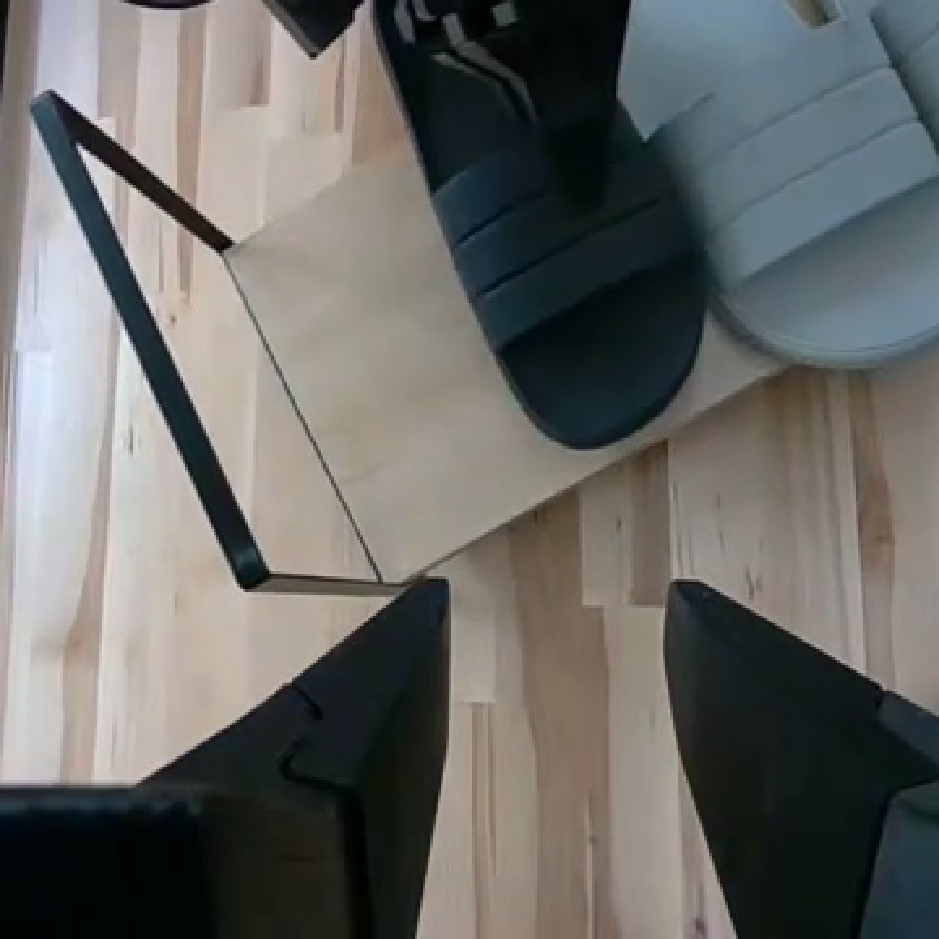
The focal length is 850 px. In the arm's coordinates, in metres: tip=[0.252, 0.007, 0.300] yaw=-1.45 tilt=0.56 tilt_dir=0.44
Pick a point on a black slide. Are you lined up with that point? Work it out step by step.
Black slide: pixel (562, 220)
Spot straight below the gripper: (648, 628)
Error right in the image ≈ -0.021 m
Error up in the image ≈ 0.148 m
Image right, in the arm's axes = (cos(yaw), sin(yaw)) = (cos(-1.45), sin(-1.45)) = (0.121, -0.993)
Image up, in the arm's axes = (-sin(yaw), cos(yaw)) = (0.993, 0.121)
Move = error right × image right + error up × image up = -0.021 × (0.121, -0.993) + 0.148 × (0.993, 0.121) = (0.144, 0.039) m
Target = tip + move = (0.252, 0.007) + (0.144, 0.039) = (0.396, 0.046) m
Length of the move = √(0.144² + 0.039²) = 0.149 m
Lined up (within 0.02 m)? 0.149 ≥ 0.02, so no
